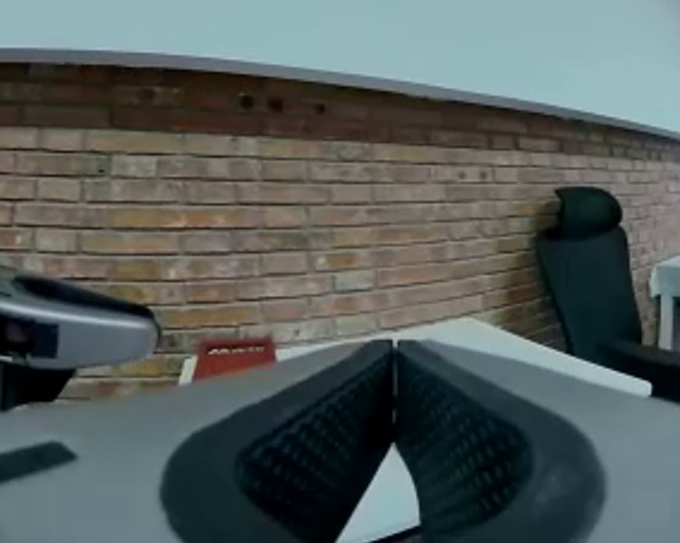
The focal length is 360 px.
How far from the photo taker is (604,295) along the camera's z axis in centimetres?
105.7

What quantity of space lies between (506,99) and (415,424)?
1051 millimetres

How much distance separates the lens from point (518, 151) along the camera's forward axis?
1064mm

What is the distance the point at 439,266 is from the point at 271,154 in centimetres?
56.1

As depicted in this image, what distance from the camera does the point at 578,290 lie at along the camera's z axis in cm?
102.7

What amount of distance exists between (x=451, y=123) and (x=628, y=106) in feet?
2.70

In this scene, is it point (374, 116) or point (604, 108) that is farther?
point (604, 108)

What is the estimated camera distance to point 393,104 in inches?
36.13

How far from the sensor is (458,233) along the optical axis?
41.00 inches

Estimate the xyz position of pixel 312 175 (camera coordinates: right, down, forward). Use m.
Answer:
(-0.073, -0.235, 0.893)

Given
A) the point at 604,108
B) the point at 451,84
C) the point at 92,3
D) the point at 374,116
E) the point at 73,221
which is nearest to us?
the point at 92,3

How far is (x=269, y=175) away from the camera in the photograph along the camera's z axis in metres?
0.86

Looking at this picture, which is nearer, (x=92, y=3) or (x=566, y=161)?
(x=92, y=3)

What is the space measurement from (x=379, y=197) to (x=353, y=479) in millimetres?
890

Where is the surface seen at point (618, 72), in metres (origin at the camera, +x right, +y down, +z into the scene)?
(1.094, -0.716, 1.006)

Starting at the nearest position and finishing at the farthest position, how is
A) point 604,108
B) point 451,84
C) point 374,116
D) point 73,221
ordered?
point 73,221 → point 451,84 → point 374,116 → point 604,108

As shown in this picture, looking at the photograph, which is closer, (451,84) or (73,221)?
(73,221)

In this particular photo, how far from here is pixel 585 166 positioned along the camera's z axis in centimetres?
116.9

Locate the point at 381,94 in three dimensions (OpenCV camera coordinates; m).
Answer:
(0.107, -0.478, 0.903)

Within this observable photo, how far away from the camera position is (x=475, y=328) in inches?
38.91

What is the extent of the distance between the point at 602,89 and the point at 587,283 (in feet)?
2.35

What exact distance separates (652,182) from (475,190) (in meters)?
1.14

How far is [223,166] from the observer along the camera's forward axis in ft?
2.73
